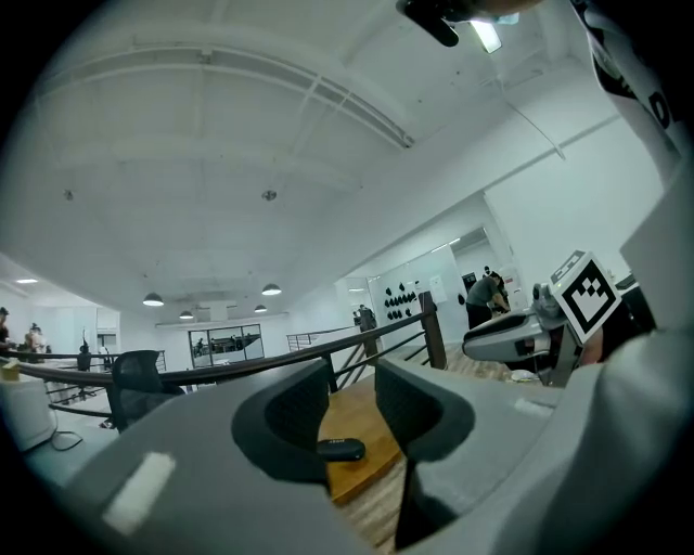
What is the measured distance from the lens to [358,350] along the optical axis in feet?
9.791

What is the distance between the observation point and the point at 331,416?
618 mm

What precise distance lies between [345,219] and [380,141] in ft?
5.008

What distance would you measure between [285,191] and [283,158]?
60.9cm

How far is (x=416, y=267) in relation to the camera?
163.01 inches

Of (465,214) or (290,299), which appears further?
(290,299)

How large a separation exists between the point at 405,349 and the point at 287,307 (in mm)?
4067

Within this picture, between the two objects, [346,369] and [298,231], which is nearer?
[346,369]

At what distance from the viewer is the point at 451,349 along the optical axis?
3.094m

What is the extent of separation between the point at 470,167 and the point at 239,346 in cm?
721.7

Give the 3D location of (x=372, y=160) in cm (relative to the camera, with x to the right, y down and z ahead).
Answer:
(38.7, -205.2, 244.4)

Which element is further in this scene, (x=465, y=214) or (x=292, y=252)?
(x=292, y=252)

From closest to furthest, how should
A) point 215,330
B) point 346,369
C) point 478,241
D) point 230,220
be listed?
1. point 346,369
2. point 230,220
3. point 478,241
4. point 215,330

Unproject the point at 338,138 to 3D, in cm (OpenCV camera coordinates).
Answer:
(-16.0, -205.7, 193.3)

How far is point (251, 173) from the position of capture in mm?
2025

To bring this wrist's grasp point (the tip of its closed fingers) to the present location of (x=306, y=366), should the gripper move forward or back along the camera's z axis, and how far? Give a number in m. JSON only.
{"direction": "back", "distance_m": 0.029}

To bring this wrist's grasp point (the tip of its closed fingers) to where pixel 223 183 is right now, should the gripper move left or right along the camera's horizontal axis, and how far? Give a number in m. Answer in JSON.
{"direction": "left", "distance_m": 1.976}

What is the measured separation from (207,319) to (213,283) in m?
1.362

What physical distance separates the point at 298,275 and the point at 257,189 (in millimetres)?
2708

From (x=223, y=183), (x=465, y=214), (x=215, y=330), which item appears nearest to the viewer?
(x=223, y=183)

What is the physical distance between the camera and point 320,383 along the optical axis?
0.081 metres

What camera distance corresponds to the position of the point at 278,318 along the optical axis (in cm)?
564.8

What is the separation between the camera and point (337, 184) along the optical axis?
2677 mm

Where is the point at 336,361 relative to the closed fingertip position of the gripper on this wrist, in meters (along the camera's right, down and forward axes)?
(-0.225, 1.287, 2.421)

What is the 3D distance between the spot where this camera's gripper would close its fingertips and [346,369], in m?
1.223

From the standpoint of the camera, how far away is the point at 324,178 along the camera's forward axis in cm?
250.6

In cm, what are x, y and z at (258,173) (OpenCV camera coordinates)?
(-140.5, -163.9, 207.6)
